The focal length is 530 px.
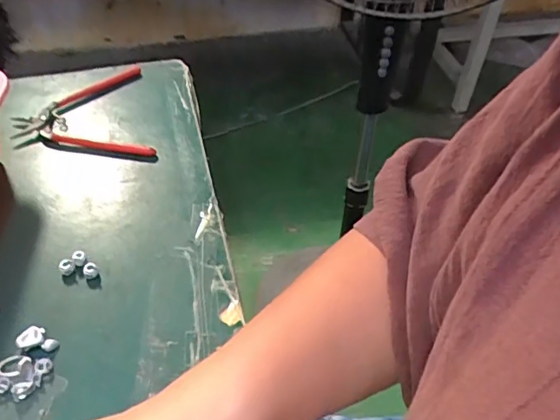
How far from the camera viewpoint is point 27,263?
1.254 ft

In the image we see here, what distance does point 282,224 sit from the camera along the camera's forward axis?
146.6 centimetres

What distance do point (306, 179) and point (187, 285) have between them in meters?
1.271

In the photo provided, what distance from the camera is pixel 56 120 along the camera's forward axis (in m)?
0.494

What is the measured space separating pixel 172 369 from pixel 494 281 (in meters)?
0.203

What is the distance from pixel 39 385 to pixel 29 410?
1.5cm

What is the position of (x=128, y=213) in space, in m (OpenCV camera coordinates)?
(-0.119, 0.002, 0.410)

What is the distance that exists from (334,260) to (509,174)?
135 millimetres

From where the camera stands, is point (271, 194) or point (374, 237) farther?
point (271, 194)

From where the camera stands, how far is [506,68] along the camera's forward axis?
2.270m

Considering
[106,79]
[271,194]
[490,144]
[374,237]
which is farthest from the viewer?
[271,194]

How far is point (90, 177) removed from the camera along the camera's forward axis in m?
0.442

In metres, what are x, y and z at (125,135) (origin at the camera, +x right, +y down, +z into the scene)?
(-0.142, -0.068, 0.481)

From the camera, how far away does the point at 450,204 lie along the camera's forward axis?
0.259m

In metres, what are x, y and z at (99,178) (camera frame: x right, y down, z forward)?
(-0.153, -0.027, 0.442)

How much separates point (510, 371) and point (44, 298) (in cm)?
29.8

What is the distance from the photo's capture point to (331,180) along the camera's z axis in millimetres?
1621

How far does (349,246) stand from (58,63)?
1867 mm

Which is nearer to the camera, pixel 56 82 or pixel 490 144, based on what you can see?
pixel 490 144

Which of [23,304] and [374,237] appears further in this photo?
[23,304]

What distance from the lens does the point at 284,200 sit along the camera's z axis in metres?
1.501

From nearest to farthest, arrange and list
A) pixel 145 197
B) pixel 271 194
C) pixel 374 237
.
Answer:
pixel 374 237 → pixel 145 197 → pixel 271 194

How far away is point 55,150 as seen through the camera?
46.7 centimetres
